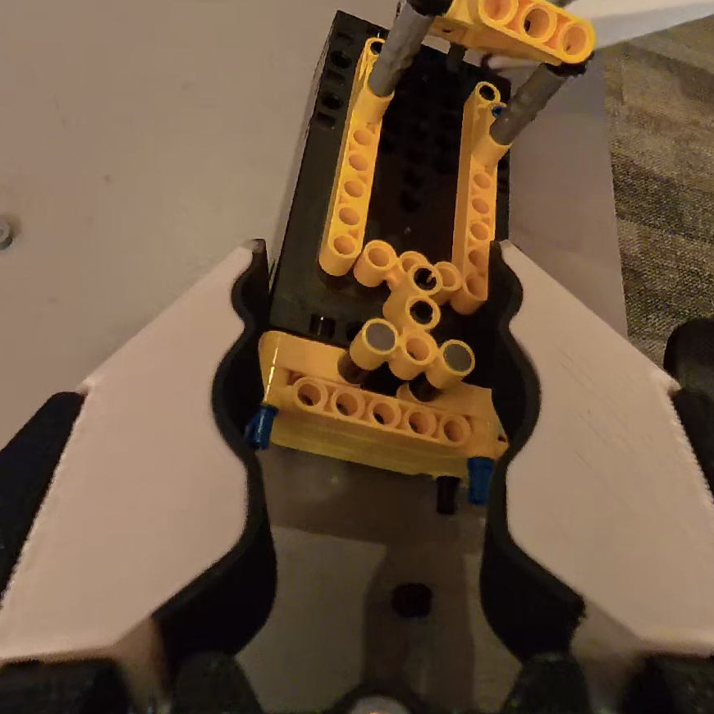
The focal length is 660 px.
Q1. I need to know if pixel (x=703, y=469) is closer than 4cm to the camera. True or false?
A1. False

Q2. Give me the range from the camera to pixel (x=79, y=144). (Unit: centimeters)
A2. About 17.4cm

Q3. What's nearer the camera in this picture, pixel (x=339, y=347) or pixel (x=711, y=471)?
A3. Pixel (x=711, y=471)

